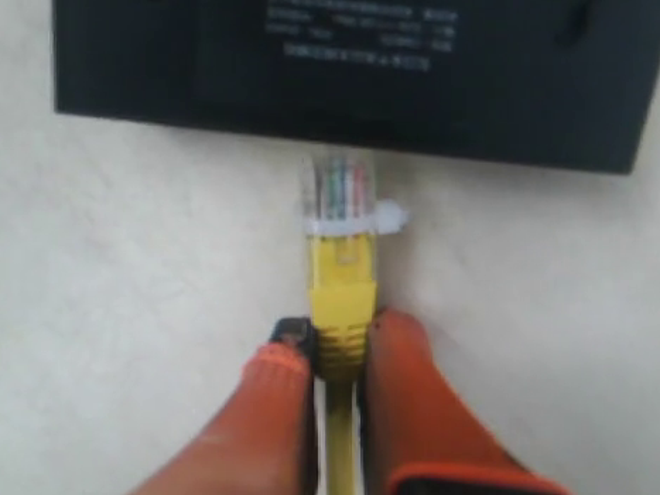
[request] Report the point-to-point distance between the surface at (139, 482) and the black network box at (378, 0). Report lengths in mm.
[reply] 112 millimeters
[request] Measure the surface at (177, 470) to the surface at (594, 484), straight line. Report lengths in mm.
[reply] 104 millimeters
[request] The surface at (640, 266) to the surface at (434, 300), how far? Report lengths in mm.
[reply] 38 millimeters
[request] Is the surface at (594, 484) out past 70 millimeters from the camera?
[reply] Yes
